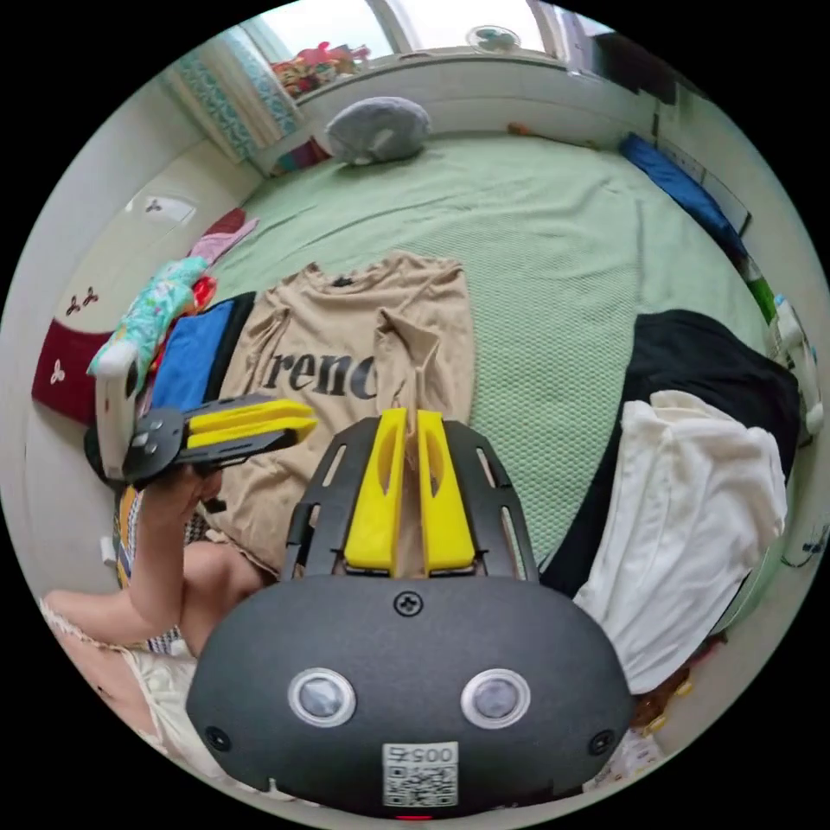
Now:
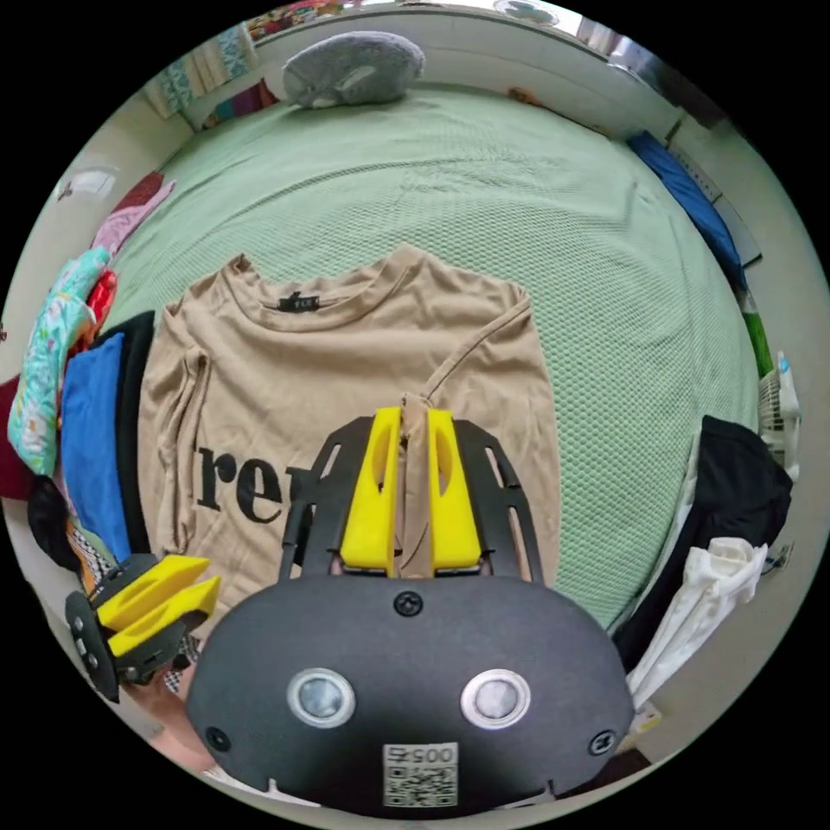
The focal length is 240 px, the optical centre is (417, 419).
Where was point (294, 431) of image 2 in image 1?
[331, 338]
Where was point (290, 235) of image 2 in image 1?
[341, 252]
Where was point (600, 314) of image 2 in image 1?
[520, 265]
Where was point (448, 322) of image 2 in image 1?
[415, 283]
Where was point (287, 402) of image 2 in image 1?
[330, 326]
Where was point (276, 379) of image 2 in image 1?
[326, 317]
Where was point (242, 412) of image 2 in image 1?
[305, 334]
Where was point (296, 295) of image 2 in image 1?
[341, 278]
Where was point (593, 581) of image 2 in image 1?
[524, 444]
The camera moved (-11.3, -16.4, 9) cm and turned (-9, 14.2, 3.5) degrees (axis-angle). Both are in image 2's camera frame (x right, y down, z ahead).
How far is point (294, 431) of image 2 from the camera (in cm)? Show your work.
Same point in image 1: (331, 338)
Lens distortion: too large to triangulate
Depth by eye ≈ 17.4 cm
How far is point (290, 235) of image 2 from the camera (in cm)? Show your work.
Same point in image 1: (341, 252)
Lens distortion: too large to triangulate
Depth by eye ≈ 19.1 cm
